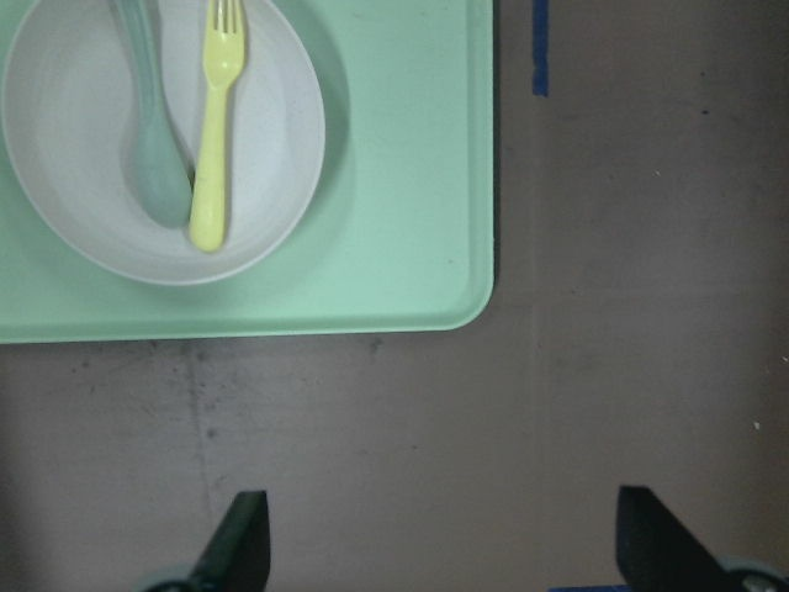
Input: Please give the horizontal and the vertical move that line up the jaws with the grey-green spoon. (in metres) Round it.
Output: left: 0.16; up: 0.11
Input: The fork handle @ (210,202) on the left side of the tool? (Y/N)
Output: Y.
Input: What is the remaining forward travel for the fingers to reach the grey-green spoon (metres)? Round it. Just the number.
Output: 0.22
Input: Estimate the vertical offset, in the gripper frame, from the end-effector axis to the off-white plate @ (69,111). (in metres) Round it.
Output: up: 0.15
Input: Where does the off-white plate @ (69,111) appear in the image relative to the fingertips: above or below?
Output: Above.
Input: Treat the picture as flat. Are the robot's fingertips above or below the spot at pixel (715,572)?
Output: Above.
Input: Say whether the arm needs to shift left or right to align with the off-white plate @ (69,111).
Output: left
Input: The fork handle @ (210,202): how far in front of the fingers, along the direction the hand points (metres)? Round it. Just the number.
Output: 0.22
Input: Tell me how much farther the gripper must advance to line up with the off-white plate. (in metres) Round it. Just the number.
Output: 0.22
